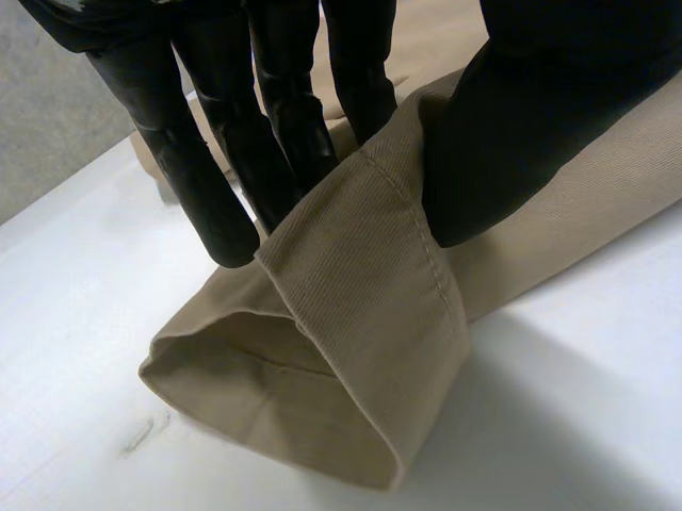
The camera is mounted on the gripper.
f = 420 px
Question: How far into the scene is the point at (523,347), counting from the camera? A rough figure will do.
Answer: 13 cm

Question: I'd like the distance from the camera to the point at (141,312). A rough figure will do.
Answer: 25 cm

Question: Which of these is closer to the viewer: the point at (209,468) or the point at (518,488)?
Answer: The point at (518,488)

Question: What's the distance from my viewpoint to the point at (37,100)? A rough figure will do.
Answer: 56 cm

